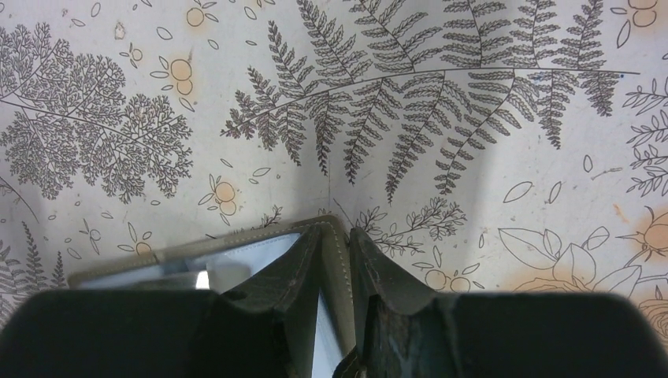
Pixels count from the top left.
### How far away does the spot at (519,153) sit from the point where this was shot?
About 13.2 centimetres.

### what depth is the spot at (259,99) at
About 15.1 centimetres.

### Compare the depth of the spot at (577,263) and the spot at (126,150); which is closer to the camera?
The spot at (577,263).

